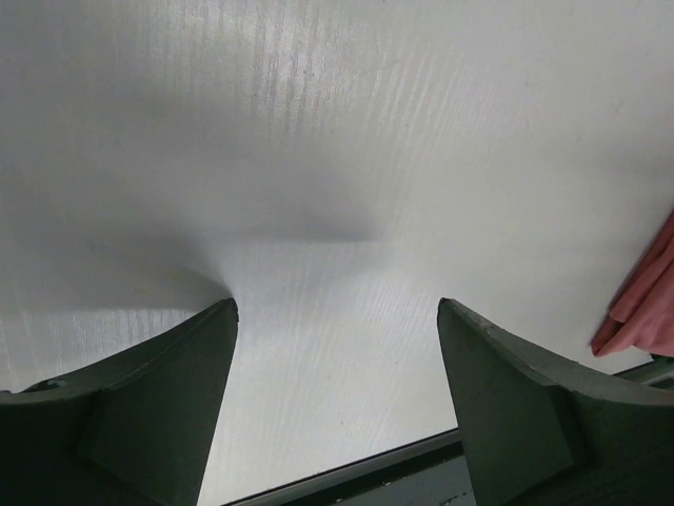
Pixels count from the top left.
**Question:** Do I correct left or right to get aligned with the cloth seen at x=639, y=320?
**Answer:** right

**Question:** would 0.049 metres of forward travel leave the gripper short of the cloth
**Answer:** yes

